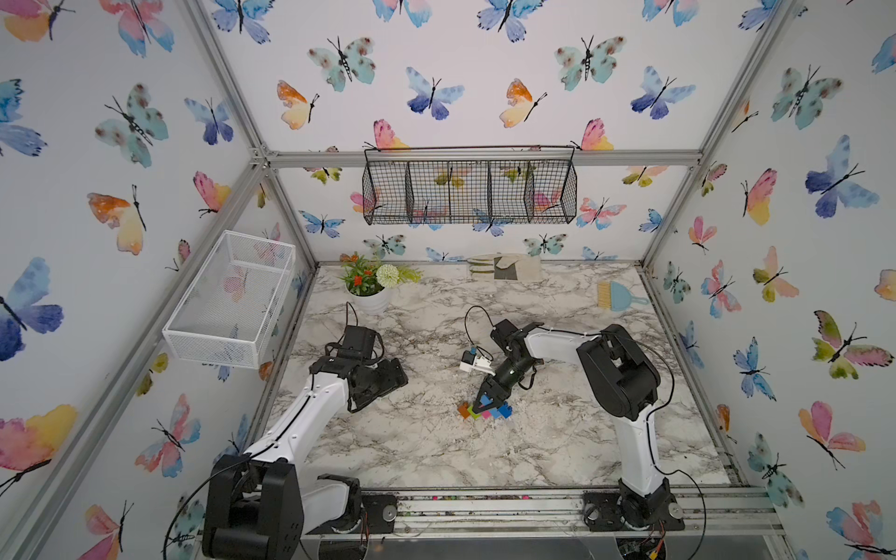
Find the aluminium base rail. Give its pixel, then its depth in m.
(497, 515), 0.764 m
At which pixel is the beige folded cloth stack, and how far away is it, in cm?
(525, 267), 122.6 cm
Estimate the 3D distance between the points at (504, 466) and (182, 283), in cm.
76.3
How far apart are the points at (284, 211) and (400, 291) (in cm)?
42.3
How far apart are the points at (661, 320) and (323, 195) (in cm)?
111.8
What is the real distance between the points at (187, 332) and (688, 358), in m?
1.229
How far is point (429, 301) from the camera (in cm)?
112.9
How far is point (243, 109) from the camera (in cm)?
84.6
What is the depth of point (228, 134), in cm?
85.1
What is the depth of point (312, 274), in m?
1.262
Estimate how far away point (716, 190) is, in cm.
95.3
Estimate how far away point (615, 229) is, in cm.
116.4
